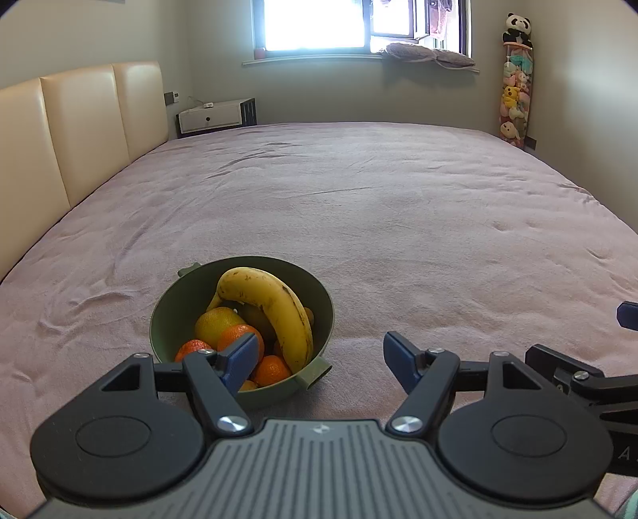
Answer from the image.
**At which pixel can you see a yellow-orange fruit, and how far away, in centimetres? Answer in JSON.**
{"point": [213, 325], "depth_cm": 30}

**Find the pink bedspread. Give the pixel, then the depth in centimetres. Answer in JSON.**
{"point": [379, 208], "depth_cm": 63}

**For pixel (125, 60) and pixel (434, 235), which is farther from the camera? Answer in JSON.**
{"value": "pixel (125, 60)"}

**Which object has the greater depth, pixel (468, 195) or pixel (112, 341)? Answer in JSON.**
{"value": "pixel (468, 195)"}

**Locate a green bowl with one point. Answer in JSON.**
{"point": [168, 315]}

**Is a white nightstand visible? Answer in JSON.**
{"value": true}

